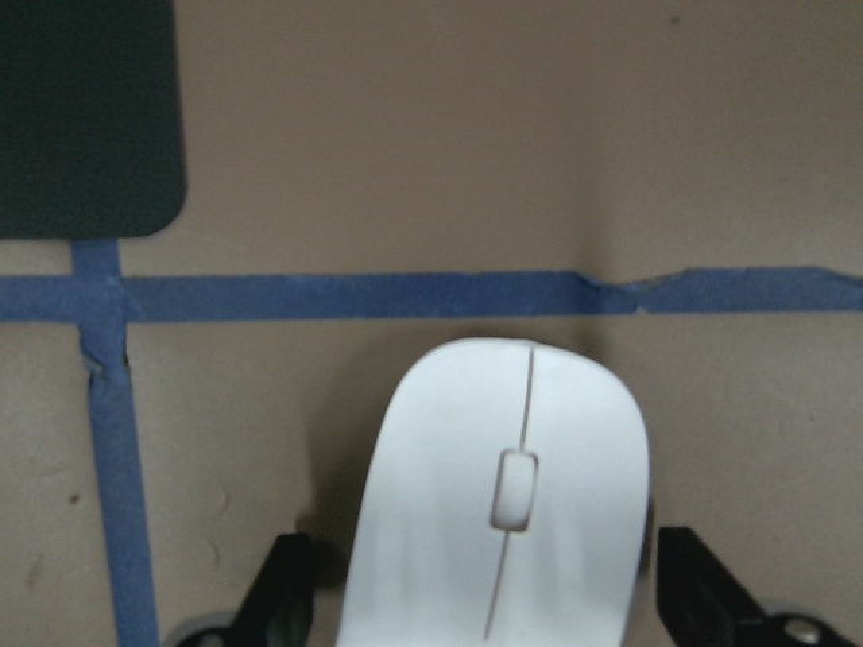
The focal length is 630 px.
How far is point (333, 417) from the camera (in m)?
0.140
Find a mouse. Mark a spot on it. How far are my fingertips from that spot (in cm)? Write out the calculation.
Where the fingertips would meet: pixel (480, 549), depth: about 16.0 cm
Mouse: pixel (499, 533), depth: about 12.3 cm
Forward = object depth - fingertip depth = 12.3 - 16.0 = -3.7 cm
Right of the fingertips: about 0.1 cm
Down from the fingertips: about -1.7 cm
Straight-line distance = sqrt(forward^2 + right^2 + down^2) = sqrt((-3.7)^2 + 0.1^2 + (-1.7)^2) = 4.1 cm
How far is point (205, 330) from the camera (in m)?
0.136
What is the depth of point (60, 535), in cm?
14.4
